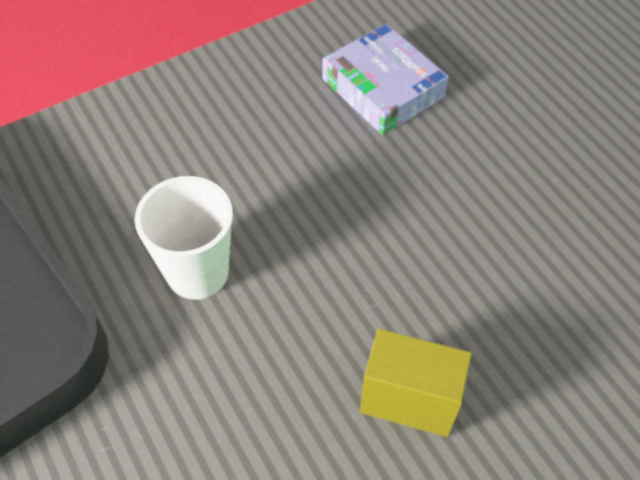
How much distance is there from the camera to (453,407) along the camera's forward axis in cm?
52.0

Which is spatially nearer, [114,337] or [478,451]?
[478,451]

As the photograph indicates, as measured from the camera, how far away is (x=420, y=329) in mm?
613

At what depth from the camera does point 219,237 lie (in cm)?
56.0

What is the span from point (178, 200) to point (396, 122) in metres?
0.22

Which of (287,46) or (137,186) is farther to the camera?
(287,46)

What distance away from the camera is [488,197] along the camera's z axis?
68.1cm

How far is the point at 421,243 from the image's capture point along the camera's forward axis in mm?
656

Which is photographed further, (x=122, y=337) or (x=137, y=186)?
(x=137, y=186)

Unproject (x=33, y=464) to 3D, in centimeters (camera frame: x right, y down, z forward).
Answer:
(-20.0, 15.7, 55.5)

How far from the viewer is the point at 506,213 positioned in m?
0.67

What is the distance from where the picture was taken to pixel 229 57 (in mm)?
770

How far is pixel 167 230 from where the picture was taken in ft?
2.02

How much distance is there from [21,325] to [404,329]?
294 millimetres

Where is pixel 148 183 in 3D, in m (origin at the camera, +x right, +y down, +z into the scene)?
(-0.148, -0.049, 0.688)

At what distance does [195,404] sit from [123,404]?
0.172 ft

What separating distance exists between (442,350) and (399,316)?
9.2 cm
